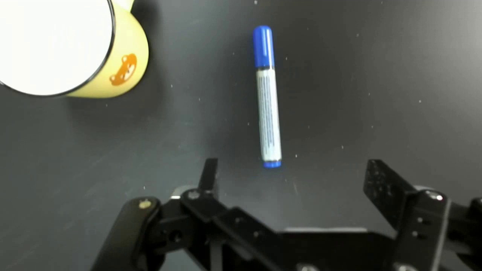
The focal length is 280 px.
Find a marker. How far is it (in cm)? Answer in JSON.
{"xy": [270, 139], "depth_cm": 25.5}
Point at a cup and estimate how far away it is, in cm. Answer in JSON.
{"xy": [74, 48], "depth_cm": 17.4}
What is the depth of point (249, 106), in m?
0.26
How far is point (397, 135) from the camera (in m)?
0.27
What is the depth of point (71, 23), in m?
0.17
